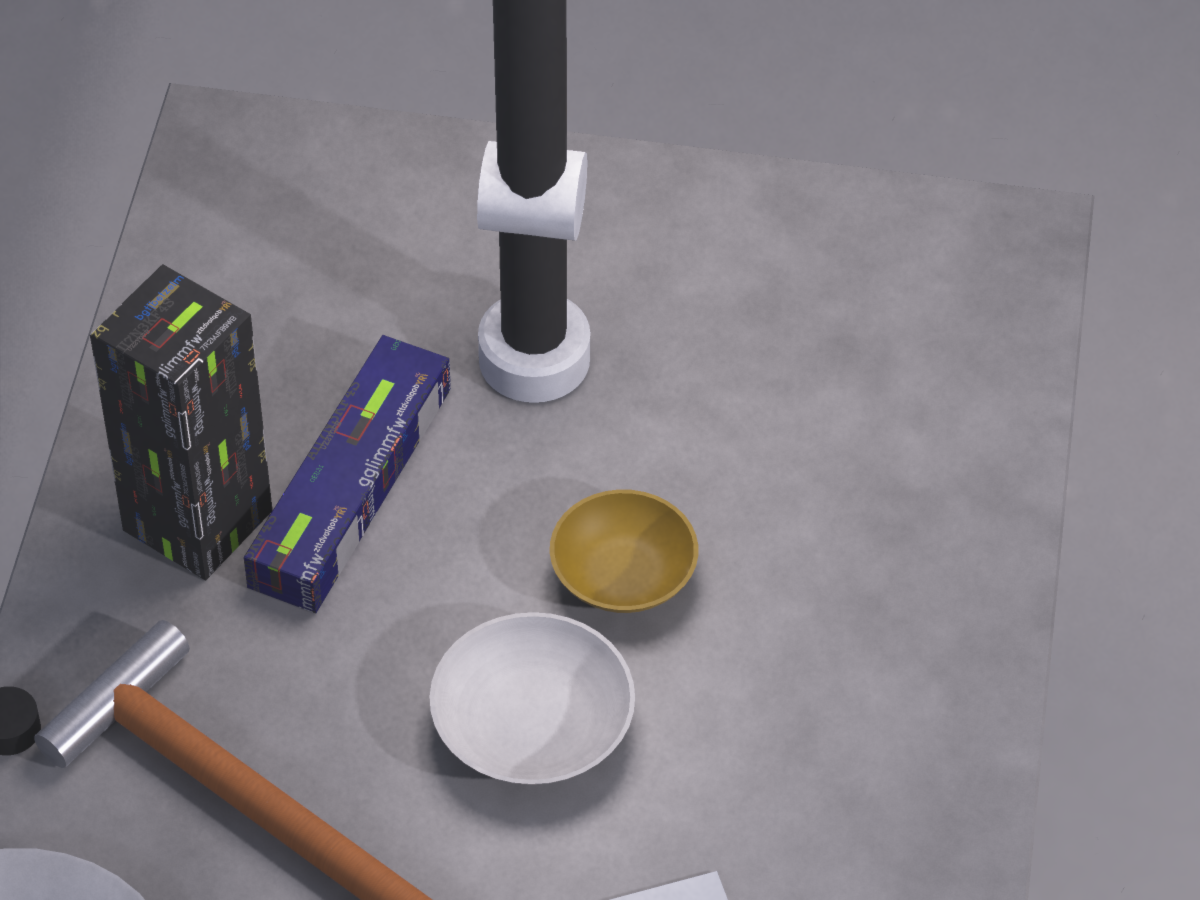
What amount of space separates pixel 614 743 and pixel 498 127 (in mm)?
384

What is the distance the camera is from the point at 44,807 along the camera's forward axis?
211.1 cm

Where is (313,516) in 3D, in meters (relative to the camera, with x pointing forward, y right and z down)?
(2.204, -0.182, 0.042)

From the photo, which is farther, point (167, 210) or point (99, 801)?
point (167, 210)

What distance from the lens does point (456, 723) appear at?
7.010 feet

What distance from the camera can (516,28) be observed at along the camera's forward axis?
204.3 cm

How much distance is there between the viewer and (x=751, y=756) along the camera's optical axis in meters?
2.137

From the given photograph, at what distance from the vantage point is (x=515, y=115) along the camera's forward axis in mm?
2106

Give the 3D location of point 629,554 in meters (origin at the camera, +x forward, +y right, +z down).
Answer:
(2.226, 0.019, 0.067)

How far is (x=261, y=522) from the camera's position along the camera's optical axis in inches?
88.29

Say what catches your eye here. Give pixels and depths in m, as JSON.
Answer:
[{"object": "hammer", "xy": [209, 763], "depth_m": 2.102}, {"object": "box", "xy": [183, 420], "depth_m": 2.083}]

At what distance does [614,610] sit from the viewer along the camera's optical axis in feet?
7.132

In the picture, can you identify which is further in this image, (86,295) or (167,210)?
(86,295)

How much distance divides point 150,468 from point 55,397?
112.3cm

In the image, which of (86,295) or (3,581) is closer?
(3,581)

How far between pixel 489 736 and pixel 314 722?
109 millimetres

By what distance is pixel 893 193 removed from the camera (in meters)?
2.423

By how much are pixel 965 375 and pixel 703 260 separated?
0.657 ft
